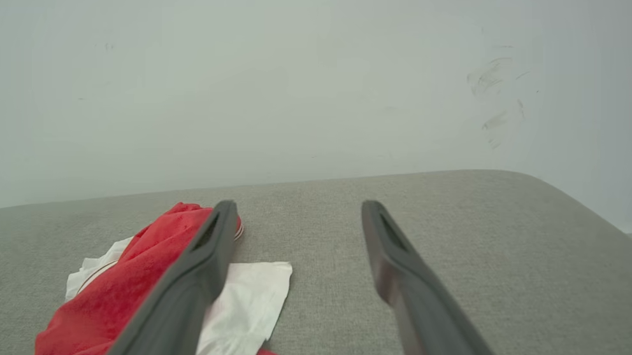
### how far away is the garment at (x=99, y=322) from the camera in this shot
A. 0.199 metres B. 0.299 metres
A. 0.199 metres

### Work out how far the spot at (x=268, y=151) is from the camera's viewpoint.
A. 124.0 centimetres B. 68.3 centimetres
B. 68.3 centimetres

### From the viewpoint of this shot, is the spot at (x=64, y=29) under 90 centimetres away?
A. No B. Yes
B. Yes

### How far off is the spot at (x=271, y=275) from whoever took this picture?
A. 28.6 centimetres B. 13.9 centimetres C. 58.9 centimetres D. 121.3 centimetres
A. 28.6 centimetres

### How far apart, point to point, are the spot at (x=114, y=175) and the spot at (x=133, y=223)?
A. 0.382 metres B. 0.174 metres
A. 0.382 metres

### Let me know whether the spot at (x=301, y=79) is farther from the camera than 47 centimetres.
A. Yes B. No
A. Yes

